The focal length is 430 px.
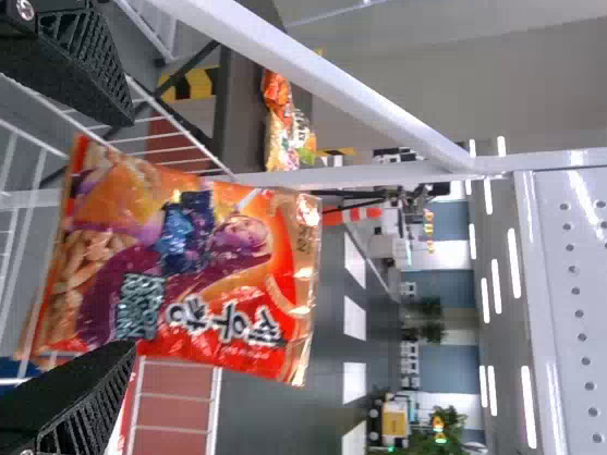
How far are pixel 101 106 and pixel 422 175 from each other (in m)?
0.273

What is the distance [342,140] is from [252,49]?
208.5cm

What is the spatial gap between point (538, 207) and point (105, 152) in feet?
1.117

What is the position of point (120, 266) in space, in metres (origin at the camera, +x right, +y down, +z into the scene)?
(-0.137, 0.029, 0.321)

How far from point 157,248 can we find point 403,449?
6.777 metres

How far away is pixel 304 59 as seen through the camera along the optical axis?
0.234 meters

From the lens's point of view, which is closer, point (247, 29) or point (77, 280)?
point (247, 29)

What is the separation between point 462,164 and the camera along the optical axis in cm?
33.6

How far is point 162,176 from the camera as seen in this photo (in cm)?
34.3

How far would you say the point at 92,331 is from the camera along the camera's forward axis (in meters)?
0.311

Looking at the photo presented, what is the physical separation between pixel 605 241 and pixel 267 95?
1.026 metres

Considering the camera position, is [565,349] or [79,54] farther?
[565,349]

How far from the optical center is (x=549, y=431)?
0.282m

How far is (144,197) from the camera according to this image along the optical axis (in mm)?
332

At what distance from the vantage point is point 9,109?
1.360 metres

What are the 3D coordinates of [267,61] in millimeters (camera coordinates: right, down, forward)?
(-19, -89, 230)

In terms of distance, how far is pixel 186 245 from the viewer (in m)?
0.336

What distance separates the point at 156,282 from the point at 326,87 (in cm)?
19.1

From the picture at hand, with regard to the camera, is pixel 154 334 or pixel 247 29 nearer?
pixel 247 29

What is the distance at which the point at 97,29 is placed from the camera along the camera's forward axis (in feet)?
0.408

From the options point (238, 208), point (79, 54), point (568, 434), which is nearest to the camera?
point (79, 54)

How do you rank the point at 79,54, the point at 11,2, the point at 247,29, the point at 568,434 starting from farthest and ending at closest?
the point at 568,434
the point at 247,29
the point at 79,54
the point at 11,2

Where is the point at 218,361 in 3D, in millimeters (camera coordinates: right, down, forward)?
(-66, 104, 330)
